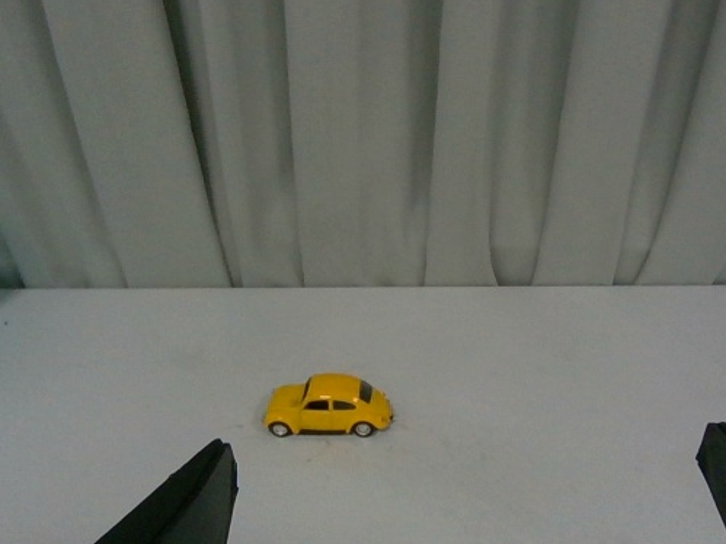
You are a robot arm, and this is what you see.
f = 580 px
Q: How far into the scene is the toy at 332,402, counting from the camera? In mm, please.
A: 447 mm.
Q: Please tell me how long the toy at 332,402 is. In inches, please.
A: 3.8 in.
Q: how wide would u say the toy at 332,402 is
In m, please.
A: 0.046 m.
